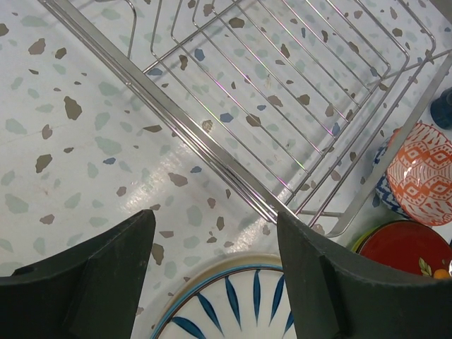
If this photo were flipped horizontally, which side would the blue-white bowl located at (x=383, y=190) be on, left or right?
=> Left
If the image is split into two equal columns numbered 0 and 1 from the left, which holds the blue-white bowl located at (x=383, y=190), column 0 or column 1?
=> Column 1
